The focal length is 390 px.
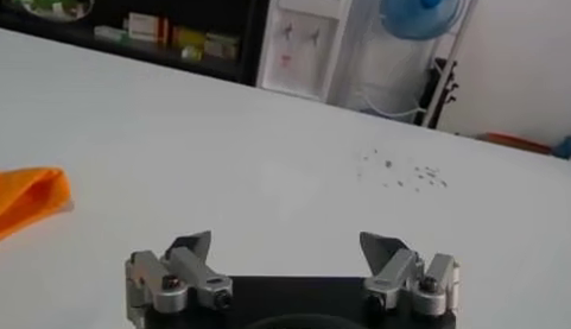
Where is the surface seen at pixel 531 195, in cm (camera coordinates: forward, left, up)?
(51.0, -31.3, -3.9)

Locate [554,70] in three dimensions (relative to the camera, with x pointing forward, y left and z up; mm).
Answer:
(1802, -1228, 429)

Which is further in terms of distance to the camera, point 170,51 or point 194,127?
point 170,51

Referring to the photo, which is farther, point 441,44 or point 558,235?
point 441,44

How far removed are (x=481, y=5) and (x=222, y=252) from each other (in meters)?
1.812

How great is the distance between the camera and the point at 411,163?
51.6cm

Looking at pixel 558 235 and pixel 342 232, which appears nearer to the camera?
pixel 342 232

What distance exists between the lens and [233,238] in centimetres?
33.4

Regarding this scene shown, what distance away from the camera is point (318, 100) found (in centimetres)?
160.0

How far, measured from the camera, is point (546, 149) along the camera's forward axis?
1954mm

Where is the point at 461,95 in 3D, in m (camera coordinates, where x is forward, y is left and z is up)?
(1.907, -0.850, 0.335)

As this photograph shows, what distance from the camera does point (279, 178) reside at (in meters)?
0.425

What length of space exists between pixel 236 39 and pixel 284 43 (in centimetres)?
36.3

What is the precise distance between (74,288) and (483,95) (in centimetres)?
201.2

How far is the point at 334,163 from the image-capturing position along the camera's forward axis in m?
0.476

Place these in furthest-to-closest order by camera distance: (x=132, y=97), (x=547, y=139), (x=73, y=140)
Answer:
(x=547, y=139) > (x=132, y=97) > (x=73, y=140)

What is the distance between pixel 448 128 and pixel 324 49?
880 mm

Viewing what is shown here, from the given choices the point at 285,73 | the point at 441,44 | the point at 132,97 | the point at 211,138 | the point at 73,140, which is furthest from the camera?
the point at 441,44

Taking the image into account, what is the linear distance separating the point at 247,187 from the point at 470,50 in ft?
5.706

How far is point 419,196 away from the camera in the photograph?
0.452 meters

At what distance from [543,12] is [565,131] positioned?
61.4cm

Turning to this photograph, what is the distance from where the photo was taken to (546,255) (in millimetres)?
404

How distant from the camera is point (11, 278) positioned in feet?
0.841
